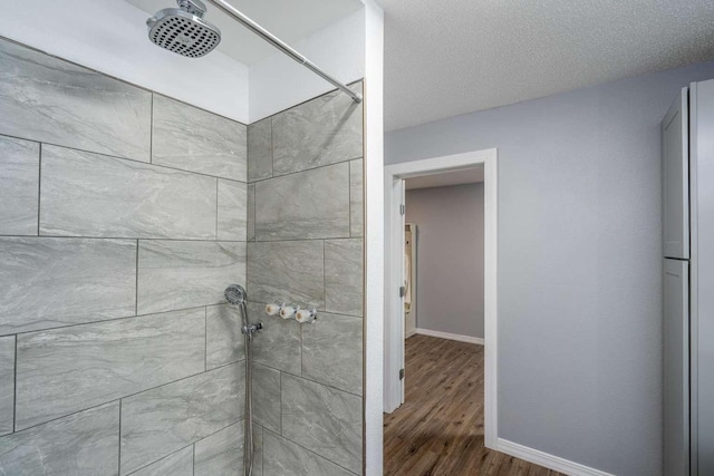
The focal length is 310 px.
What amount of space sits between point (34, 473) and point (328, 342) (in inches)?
41.5

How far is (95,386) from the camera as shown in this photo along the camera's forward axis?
1167 mm

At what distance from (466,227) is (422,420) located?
310 cm

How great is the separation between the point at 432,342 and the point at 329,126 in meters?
4.25

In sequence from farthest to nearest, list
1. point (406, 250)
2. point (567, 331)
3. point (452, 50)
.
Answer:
point (406, 250)
point (567, 331)
point (452, 50)

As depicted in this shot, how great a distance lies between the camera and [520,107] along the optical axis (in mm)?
2166

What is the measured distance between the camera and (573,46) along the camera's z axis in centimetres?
153

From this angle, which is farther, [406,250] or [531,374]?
[406,250]

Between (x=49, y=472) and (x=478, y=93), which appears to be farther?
(x=478, y=93)

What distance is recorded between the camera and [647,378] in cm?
175

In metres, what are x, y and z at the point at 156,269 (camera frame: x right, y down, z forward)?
(-0.87, 0.14, 1.35)

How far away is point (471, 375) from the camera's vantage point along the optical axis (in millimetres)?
3561

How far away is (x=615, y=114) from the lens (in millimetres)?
1862

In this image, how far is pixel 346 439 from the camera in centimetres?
127

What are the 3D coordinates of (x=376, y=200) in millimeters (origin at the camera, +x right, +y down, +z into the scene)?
(83, -160, 1309)

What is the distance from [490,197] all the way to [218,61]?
1.91 metres

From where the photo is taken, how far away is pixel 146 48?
133cm

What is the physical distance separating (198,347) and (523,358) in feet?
6.68

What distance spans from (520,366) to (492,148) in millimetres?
1549

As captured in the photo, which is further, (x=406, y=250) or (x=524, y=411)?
(x=406, y=250)

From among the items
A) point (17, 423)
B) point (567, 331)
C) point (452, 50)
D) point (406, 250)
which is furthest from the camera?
point (406, 250)

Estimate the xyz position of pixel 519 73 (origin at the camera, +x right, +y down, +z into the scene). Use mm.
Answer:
(935, -951, 1784)

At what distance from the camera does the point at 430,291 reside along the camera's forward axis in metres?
5.21
